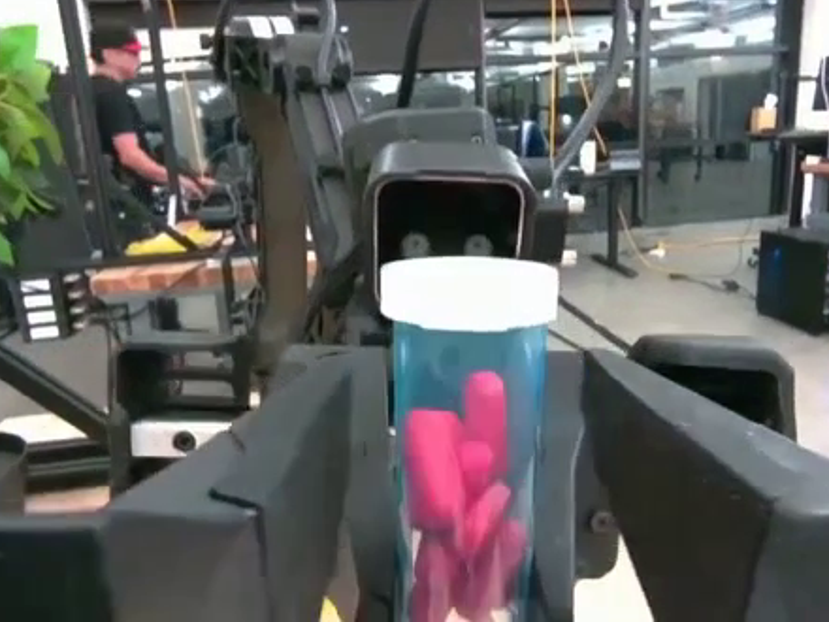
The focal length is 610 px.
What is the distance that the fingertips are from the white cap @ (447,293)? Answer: ~0.027 meters
